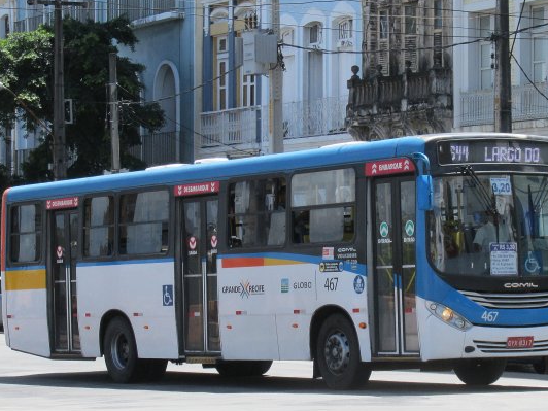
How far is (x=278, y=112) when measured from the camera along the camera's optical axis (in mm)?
32860

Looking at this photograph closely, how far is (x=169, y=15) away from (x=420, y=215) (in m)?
28.8

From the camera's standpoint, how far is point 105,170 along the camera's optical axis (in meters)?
48.3

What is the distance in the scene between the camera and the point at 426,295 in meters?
19.0

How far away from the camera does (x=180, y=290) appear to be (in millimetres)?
23040

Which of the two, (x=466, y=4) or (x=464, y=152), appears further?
(x=466, y=4)

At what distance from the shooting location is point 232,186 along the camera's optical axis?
2212cm

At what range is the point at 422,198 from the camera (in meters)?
19.0

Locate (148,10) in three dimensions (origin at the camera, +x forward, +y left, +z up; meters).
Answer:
(48.28, 3.64, 5.66)

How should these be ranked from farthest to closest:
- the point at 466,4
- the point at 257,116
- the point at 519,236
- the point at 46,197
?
the point at 257,116 → the point at 466,4 → the point at 46,197 → the point at 519,236

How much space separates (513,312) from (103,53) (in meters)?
29.9

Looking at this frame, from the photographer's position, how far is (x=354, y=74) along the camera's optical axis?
3976 centimetres

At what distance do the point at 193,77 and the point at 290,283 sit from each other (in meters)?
26.3

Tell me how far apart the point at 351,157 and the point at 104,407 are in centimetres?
427

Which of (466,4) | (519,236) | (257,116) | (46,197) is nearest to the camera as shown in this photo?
(519,236)

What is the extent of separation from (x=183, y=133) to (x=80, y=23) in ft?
14.8

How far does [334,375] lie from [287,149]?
72.9 feet

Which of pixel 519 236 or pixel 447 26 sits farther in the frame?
pixel 447 26

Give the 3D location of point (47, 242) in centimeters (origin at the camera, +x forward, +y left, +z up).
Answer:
(2595, 353, -58)

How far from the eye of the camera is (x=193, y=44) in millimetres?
46723

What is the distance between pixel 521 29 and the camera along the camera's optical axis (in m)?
34.8

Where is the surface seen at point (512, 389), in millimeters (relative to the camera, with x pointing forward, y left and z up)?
(20153, -2905, -2247)

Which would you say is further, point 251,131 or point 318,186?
point 251,131
